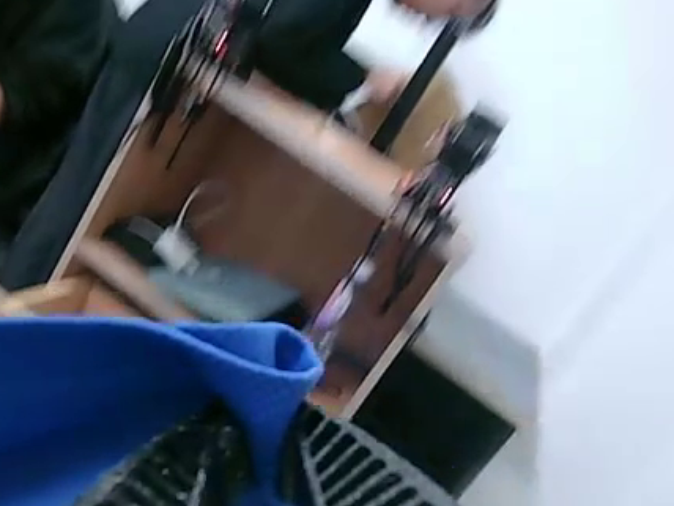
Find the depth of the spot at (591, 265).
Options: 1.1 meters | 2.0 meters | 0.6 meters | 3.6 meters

2.0 meters

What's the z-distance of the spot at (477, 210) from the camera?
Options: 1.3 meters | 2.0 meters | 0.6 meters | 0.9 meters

2.0 meters

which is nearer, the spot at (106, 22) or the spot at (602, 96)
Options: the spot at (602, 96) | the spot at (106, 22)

the spot at (106, 22)

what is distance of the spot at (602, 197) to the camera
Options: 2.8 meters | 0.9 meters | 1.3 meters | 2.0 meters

2.0 meters

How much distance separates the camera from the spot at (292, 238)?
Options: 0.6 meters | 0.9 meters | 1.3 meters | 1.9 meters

1.3 meters

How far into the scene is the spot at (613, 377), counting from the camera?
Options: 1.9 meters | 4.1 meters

1.9 meters

